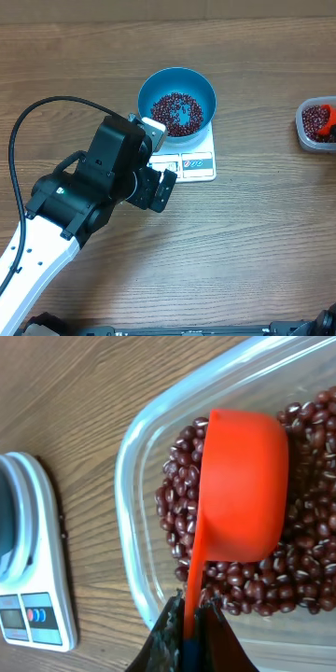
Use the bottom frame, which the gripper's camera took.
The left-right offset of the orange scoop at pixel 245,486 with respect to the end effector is 1.5 centimeters right.
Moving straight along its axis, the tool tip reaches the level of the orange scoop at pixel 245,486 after 2.3 centimeters.
